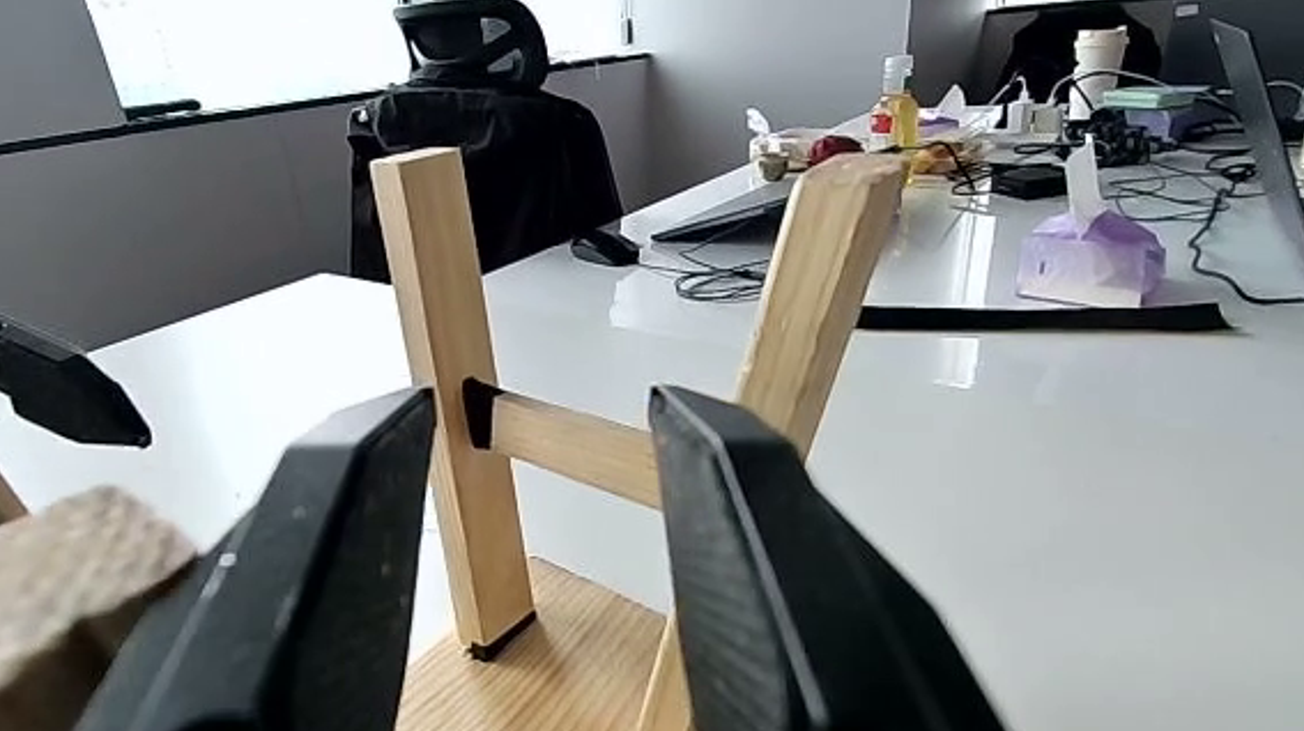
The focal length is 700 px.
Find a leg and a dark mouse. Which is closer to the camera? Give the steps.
Leg: pixel (417, 185), depth ~ 26.4 cm
Dark mouse: pixel (601, 247), depth ~ 93.0 cm
Comparison: 26.4 < 93.0
Answer: leg
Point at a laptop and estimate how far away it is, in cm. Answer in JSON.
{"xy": [1298, 212], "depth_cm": 62.7}
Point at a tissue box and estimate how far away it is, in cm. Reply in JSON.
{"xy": [1102, 263], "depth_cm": 63.0}
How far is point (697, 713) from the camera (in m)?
0.08
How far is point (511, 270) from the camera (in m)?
0.95
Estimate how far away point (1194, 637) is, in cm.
30.6
